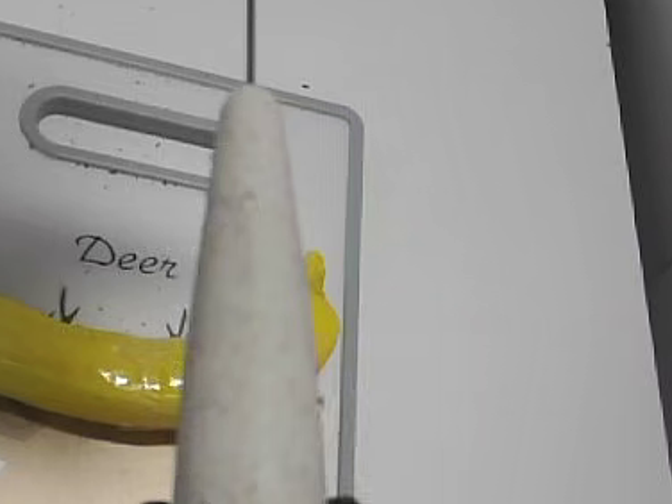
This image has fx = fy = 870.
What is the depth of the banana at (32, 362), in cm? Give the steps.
Physical size ≈ 3.5 cm
Opposite edges: (23, 402), (44, 315)
Apparent size = √((44 − 23)² + (402 − 315)²) = 89 px
Depth = focal length × physical size ÷ apparent size = 870 × 3.5 ÷ 89 = 34.2 cm
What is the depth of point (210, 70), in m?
0.452
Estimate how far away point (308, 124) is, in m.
0.455
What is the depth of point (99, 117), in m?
0.426
